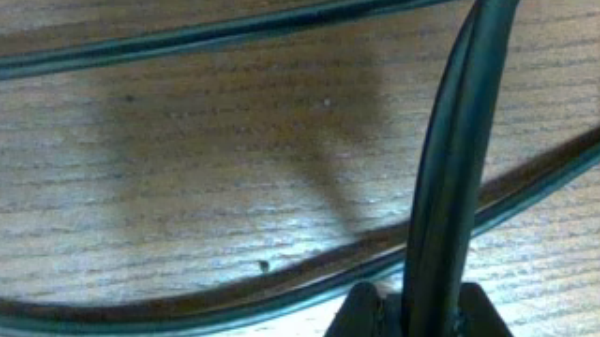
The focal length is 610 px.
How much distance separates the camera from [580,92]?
12.8 cm

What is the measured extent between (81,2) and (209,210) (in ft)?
0.15

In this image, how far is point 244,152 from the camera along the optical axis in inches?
5.05

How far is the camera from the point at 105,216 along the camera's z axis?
13.0 centimetres

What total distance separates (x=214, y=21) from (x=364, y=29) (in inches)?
1.17

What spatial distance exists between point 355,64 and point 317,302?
0.167 feet

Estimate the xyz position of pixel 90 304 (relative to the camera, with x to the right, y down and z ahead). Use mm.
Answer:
(-40, 26, 134)

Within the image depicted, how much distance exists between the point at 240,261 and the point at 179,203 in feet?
0.06

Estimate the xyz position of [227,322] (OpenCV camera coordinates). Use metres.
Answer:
(-0.014, 0.031, 0.134)

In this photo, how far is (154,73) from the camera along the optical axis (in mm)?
125

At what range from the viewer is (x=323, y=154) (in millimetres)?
129

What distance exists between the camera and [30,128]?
0.413 feet

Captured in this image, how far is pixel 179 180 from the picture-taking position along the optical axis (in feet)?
0.42

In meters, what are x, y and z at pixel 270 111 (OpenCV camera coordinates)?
(-0.005, -0.012, 0.127)

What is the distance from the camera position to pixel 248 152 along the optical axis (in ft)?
0.42

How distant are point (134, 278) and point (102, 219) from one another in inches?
0.53

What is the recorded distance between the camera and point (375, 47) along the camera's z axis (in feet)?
0.41

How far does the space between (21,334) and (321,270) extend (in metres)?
0.06
